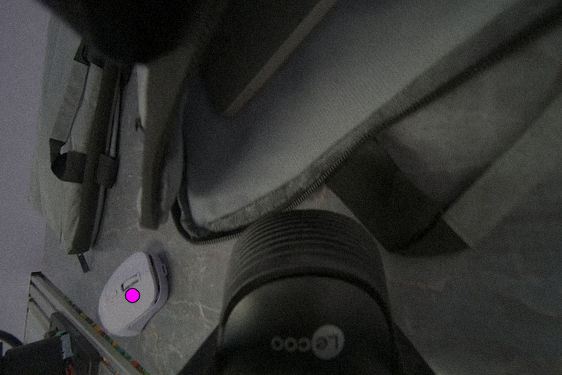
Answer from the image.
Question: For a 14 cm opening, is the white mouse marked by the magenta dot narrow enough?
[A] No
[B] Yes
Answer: B

